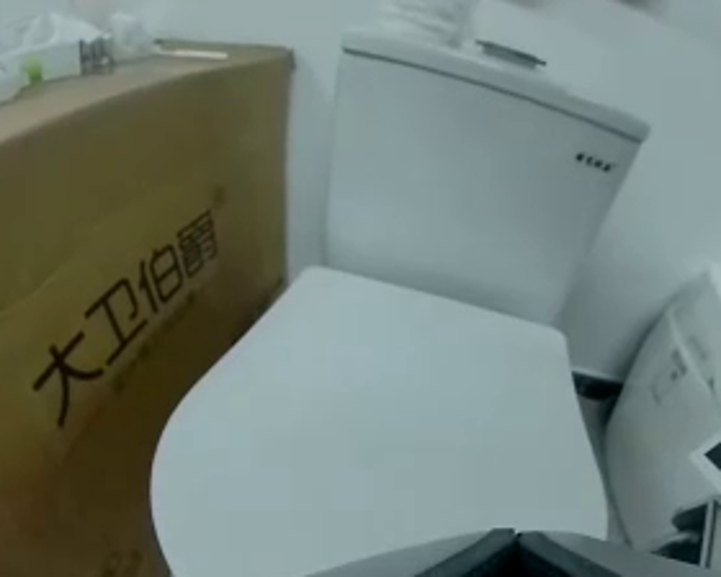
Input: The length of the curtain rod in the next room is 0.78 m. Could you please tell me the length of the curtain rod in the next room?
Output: 0.78 m
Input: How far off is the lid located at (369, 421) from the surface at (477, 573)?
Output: 29.8 centimeters.
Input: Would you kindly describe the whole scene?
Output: A white toilet stands against a pale wall, with its seat covered by a closed lid. To the left is a large brown box with printed Chinese characters and a few small items on top, and to the right is a whitish bag-like object. Part of a dark gripper can be seen at the bottom edge.
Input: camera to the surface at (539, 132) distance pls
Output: 38.8 centimeters.
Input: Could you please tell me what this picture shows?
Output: It shows a white toilet with its lid closed, standing beside a large brown cardboard box with dark Chinese characters on it.
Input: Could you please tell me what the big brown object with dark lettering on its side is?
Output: It is a large cardboard box.
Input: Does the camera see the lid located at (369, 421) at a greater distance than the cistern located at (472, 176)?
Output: No.
